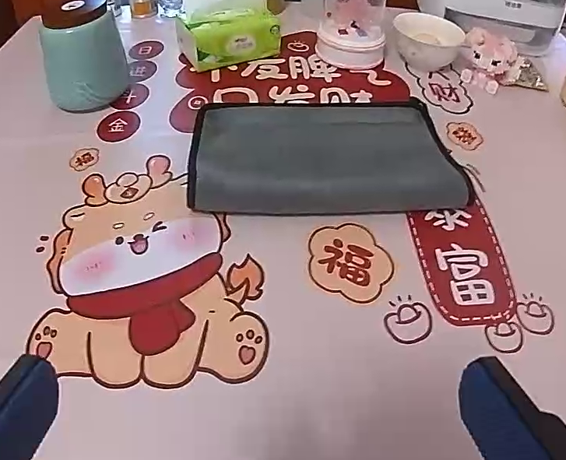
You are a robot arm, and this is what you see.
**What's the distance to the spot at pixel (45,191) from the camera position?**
The spot at pixel (45,191) sits about 48.8 centimeters away.

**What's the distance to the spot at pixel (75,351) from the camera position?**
The spot at pixel (75,351) sits about 36.8 centimeters away.

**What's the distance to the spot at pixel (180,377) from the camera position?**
The spot at pixel (180,377) sits about 36.2 centimeters away.

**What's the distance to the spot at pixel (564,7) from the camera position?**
The spot at pixel (564,7) sits about 68.0 centimeters away.

